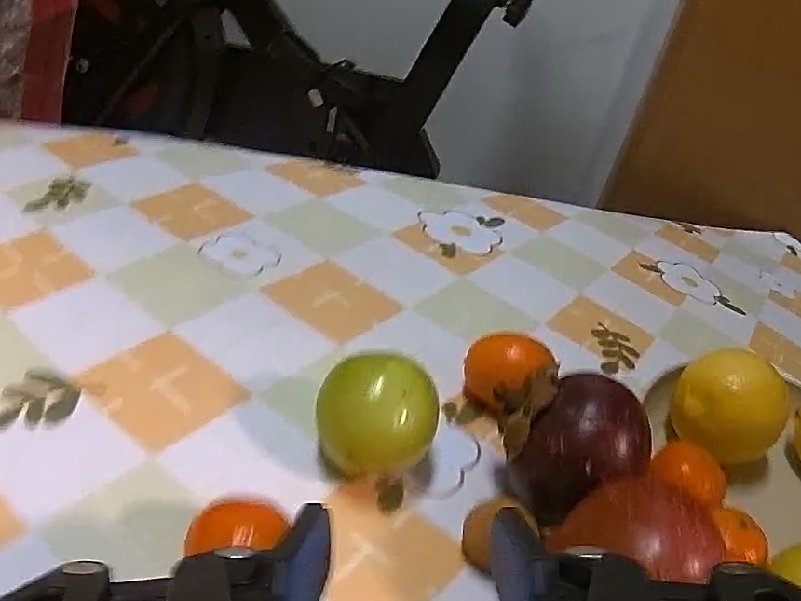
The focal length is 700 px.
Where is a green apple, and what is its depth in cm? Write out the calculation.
Position in the image: (376, 402)
Edges: (315, 421), (439, 404)
Apparent size = √((439 − 315)² + (421 − 404)²) = 125 px
Real size ≈ 4.6 cm
Distance from the camera = focal length × real size / apparent size = 700 × 4.6 / 125 = 25.8 cm
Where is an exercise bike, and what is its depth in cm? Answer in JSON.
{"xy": [154, 61], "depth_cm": 106.1}
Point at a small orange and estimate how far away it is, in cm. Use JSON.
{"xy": [698, 460], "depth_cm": 27.4}
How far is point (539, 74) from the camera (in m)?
1.223
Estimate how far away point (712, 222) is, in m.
0.694
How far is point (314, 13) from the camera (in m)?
1.245
